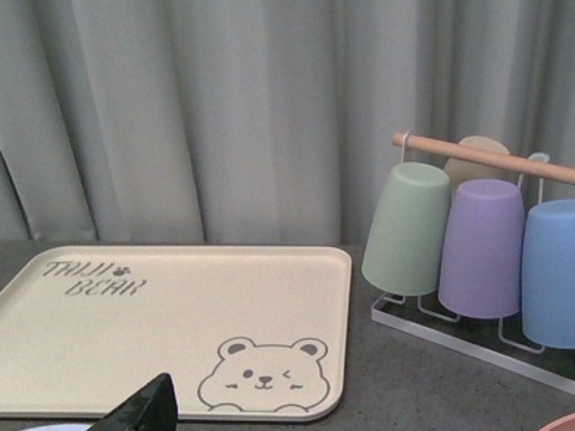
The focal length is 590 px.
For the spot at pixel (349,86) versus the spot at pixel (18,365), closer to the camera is the spot at pixel (18,365).
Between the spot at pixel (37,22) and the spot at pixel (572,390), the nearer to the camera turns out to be the spot at pixel (572,390).
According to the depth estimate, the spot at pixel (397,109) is 66.3 cm from the camera.
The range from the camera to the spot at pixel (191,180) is 74.1 cm.
